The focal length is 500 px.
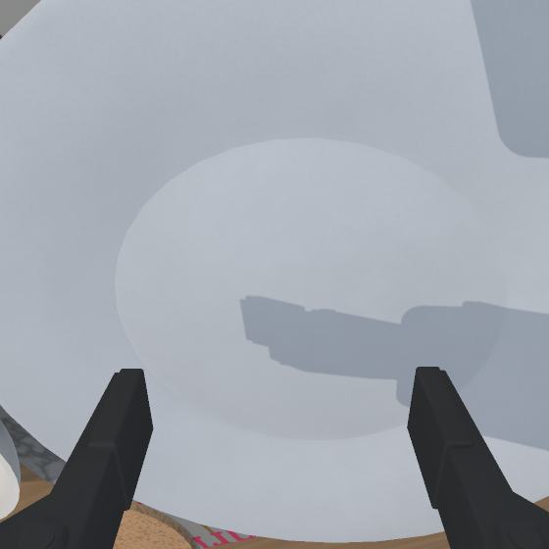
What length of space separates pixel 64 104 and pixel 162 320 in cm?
7.8

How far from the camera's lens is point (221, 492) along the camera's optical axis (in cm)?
20.9

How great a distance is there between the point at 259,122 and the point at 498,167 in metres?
0.060

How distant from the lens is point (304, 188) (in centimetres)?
13.6

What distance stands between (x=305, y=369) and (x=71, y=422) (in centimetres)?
9.0

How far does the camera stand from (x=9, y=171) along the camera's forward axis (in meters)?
0.126

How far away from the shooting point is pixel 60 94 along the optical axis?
0.372 feet

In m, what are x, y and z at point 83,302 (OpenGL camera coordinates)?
(-0.062, -0.009, -0.163)

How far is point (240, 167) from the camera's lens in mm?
134

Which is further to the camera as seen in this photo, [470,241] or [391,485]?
[391,485]

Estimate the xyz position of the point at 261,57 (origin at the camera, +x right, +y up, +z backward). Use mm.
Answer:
(-3, 48, -109)

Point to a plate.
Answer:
(279, 244)

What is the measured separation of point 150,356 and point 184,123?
0.298 ft

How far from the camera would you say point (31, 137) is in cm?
12.1

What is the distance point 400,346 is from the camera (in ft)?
0.548

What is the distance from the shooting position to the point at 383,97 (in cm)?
11.5

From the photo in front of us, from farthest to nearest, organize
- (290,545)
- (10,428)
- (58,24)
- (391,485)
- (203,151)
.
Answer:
(290,545) → (10,428) → (391,485) → (203,151) → (58,24)

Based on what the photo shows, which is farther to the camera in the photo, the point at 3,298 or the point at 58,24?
the point at 3,298
